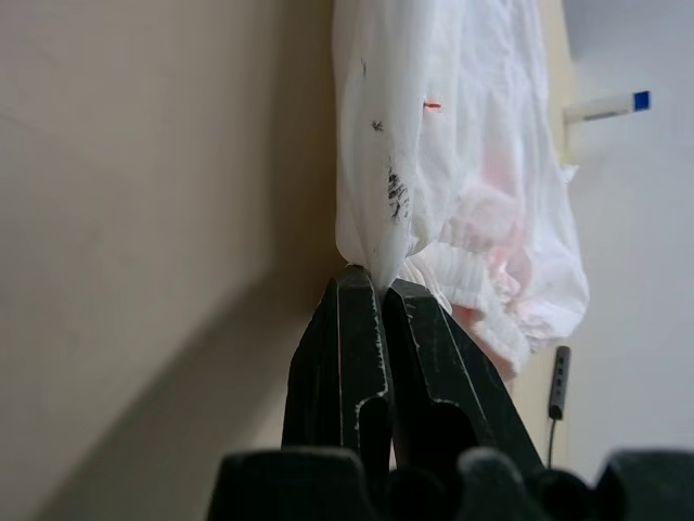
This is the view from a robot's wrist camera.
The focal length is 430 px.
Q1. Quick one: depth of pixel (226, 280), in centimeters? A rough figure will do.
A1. 9

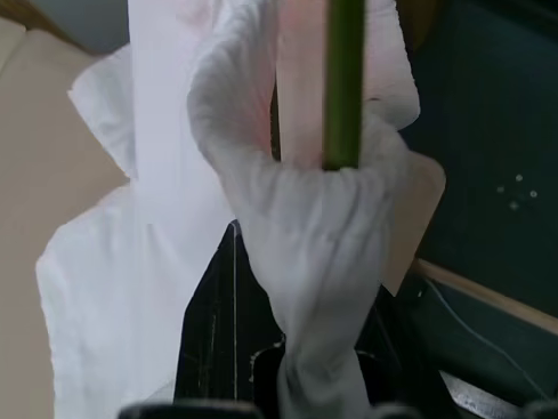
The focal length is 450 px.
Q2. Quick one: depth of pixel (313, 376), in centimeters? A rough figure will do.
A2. 7

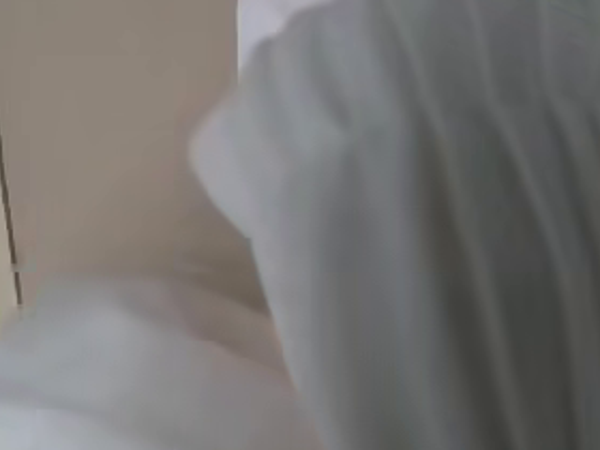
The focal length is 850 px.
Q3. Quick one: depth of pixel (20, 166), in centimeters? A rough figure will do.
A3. 25

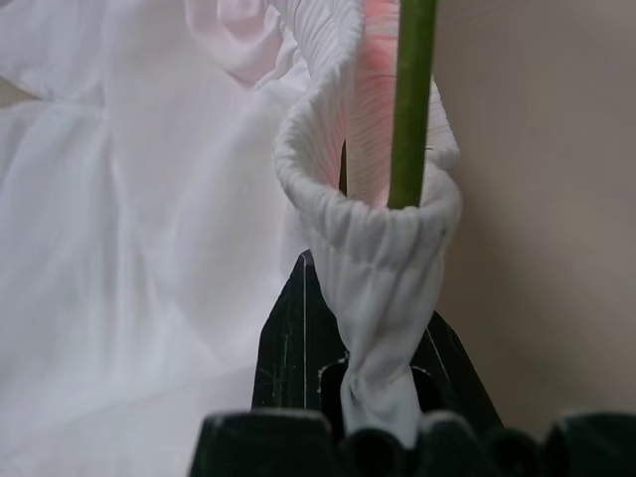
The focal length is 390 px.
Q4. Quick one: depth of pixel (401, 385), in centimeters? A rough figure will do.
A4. 6

